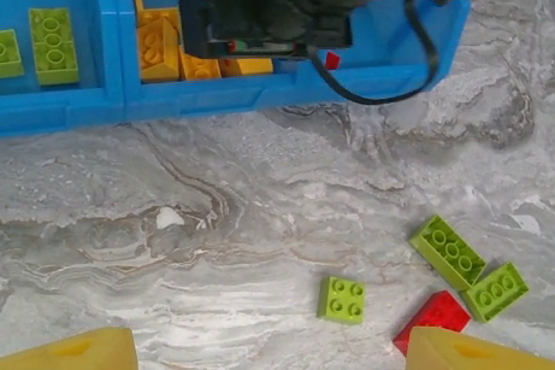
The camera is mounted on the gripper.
**Question:** Assess: does a 0.68 m forward motion of the gripper take the fingertips past the green brick at 444,250? Return a boolean.
**Answer:** True

**Question:** What's the horizontal direction, as seen in this image, that the green brick at 444,250 should be moved to line up with the gripper?
**Answer:** Left

**Question:** Hey, quick one: is the small green lego at 343,295 or the red lego at 442,312 closer to the gripper's fingertips?
**Answer:** The small green lego

**Question:** Up or down in the image: which way must the red lego at 442,312 move to reach the green brick at 444,250?
**Answer:** Up

